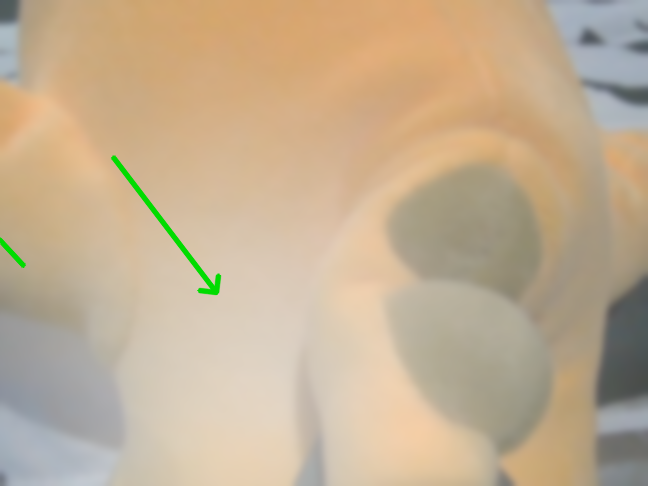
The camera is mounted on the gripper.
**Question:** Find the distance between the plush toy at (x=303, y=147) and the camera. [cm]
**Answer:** 9.3 centimetres.

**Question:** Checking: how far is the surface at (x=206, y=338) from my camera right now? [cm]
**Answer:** 9.8 centimetres.

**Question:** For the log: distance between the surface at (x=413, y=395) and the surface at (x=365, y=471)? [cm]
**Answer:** 1.0 centimetres.

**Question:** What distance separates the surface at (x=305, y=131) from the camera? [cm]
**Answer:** 9.3 centimetres.

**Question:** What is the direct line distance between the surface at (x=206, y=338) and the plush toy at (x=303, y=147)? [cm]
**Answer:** 3.5 centimetres.

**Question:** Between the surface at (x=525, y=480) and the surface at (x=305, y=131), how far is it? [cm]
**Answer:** 6.9 centimetres.

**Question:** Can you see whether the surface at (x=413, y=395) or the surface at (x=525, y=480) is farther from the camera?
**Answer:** The surface at (x=525, y=480).

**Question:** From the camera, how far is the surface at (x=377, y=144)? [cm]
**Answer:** 9.0 centimetres.

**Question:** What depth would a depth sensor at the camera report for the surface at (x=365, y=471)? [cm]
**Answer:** 6.4 centimetres.

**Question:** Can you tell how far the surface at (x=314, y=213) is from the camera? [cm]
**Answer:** 9.4 centimetres.

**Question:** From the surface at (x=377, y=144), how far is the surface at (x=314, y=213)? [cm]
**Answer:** 1.5 centimetres.

